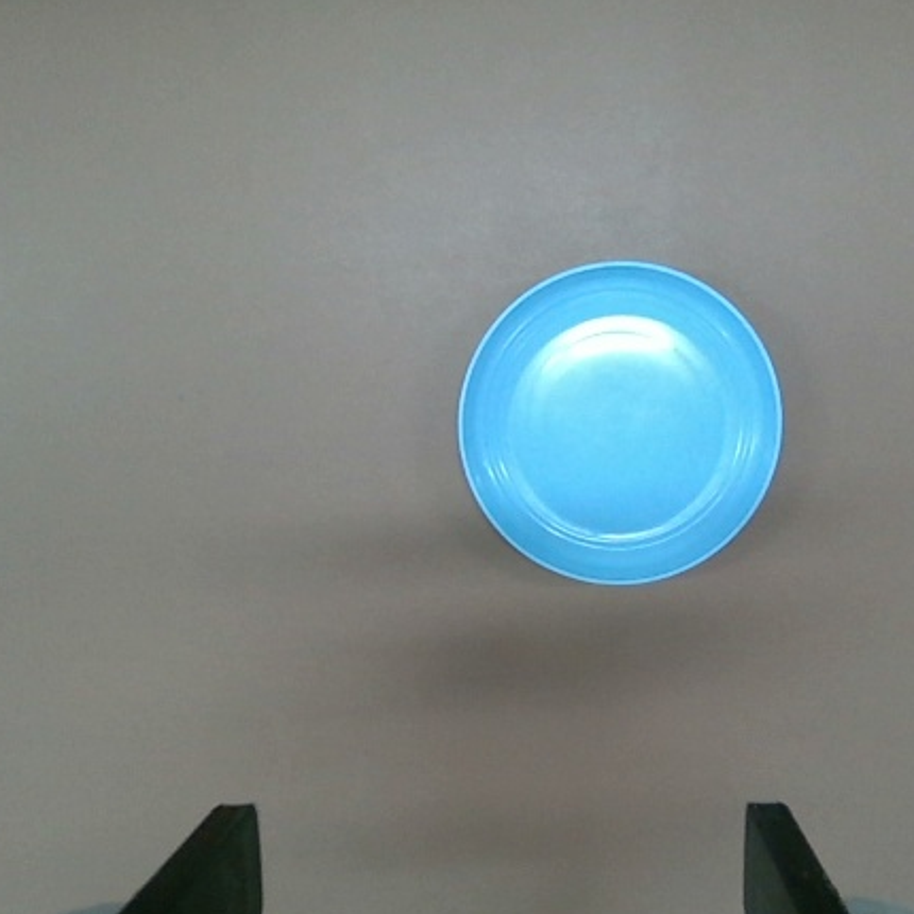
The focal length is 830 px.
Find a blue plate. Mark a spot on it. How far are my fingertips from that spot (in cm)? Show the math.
Where the fingertips would meet: at (505, 822), depth ≈ 16.4 cm
Blue plate: at (621, 424), depth ≈ 52.3 cm
Ahead = object depth - fingertip depth = 52.3 - 16.4 = 35.9 cm
Right of the fingertips ≈ 5.1 cm
Down from the fingertips ≈ -11.7 cm
Distance = √(ahead² + right² + down²) = √(35.9² + 5.1² + (-11.7)²) = 38.1 cm
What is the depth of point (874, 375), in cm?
52.2
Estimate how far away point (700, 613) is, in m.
0.550
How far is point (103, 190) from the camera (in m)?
0.502
